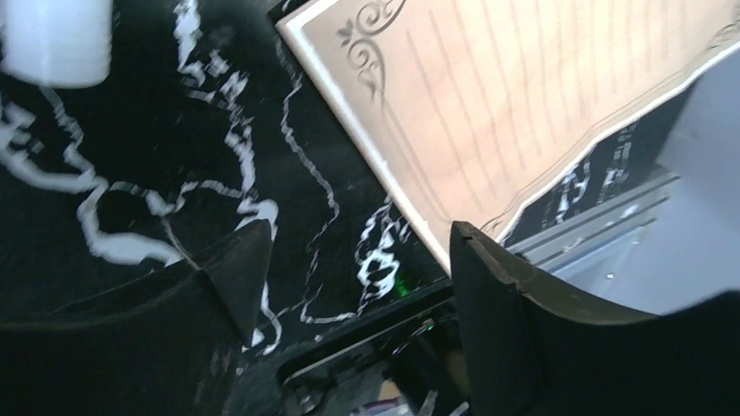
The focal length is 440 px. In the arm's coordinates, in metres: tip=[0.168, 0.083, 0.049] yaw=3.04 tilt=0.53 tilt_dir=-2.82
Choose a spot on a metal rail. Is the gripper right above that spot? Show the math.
Metal rail: at (607, 212)
Spot straight below the gripper: (313, 169)
Error right in the picture ≈ 0.263 m
Error up in the picture ≈ -0.148 m
Picture right, in the arm's axes = (cos(yaw), sin(yaw)) = (cos(3.04), sin(3.04)) = (-0.995, 0.101)
Picture up, in the arm's axes = (-sin(yaw), cos(yaw)) = (-0.101, -0.995)
Move = error right × picture right + error up × picture up = 0.263 × (-0.995, 0.101) + (-0.148) × (-0.101, -0.995) = (-0.247, 0.174) m
Target = tip + move = (0.168, 0.083) + (-0.247, 0.174) = (-0.079, 0.257) m
Length of the move = √((-0.247)² + 0.174²) = 0.302 m
Lined up (within 0.02 m)? 0.302 ≥ 0.02, so no
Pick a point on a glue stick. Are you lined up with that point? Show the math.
Glue stick: at (55, 4)
Spot straight below the gripper: (313, 169)
Error right in the picture ≈ -0.058 m
Error up in the picture ≈ 0.078 m
Picture right, in the arm's axes = (cos(yaw), sin(yaw)) = (cos(3.04), sin(3.04)) = (-0.995, 0.101)
Picture up, in the arm's axes = (-sin(yaw), cos(yaw)) = (-0.101, -0.995)
Move = error right × picture right + error up × picture up = -0.058 × (-0.995, 0.101) + 0.078 × (-0.101, -0.995) = (0.050, -0.083) m
Target = tip + move = (0.168, 0.083) + (0.050, -0.083) = (0.218, 0.000) m
Length of the move = √(0.050² + (-0.083)²) = 0.097 m
Lined up (within 0.02 m)? 0.097 ≥ 0.02, so no
